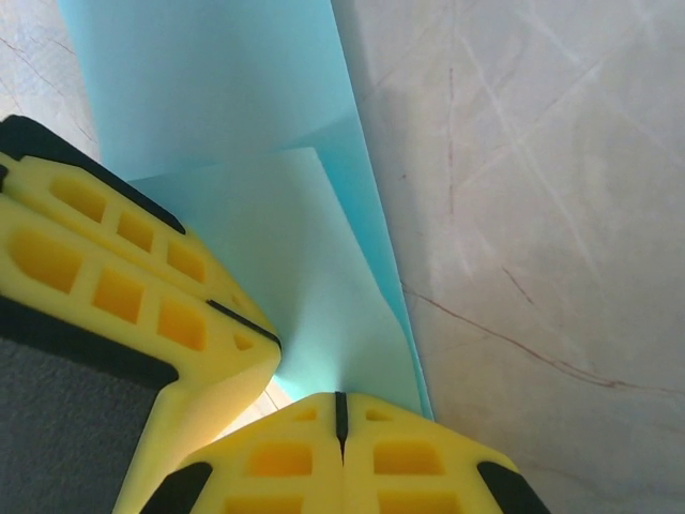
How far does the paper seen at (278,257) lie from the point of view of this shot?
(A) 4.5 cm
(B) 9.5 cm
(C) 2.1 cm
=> (B) 9.5 cm
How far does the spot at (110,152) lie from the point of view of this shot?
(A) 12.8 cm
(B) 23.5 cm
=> (A) 12.8 cm
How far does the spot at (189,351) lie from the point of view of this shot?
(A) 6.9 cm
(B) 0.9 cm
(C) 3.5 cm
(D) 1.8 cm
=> (A) 6.9 cm
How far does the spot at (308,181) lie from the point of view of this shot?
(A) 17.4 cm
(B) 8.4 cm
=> (B) 8.4 cm
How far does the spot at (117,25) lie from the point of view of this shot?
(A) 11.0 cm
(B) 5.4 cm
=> (A) 11.0 cm
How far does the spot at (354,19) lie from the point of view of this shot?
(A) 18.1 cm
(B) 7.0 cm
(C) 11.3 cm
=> (B) 7.0 cm
